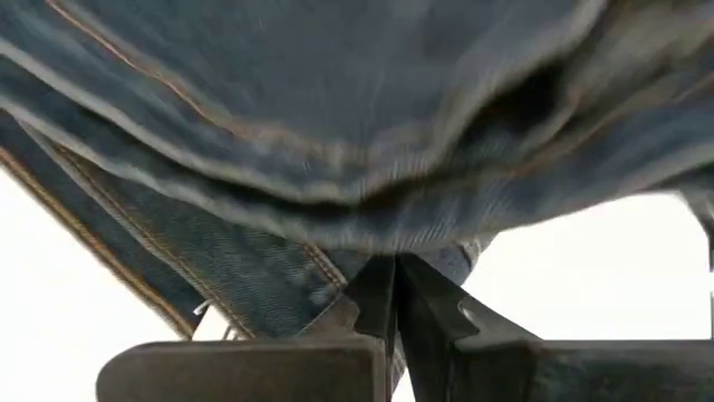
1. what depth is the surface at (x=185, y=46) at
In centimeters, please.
10.2 centimeters
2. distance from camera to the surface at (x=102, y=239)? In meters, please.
0.110 meters
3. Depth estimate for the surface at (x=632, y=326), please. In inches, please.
11.9 inches
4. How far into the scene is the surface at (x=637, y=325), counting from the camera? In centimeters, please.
30.7 centimeters
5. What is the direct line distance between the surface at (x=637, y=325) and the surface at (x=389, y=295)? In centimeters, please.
33.9 centimeters
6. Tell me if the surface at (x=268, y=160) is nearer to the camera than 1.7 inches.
no
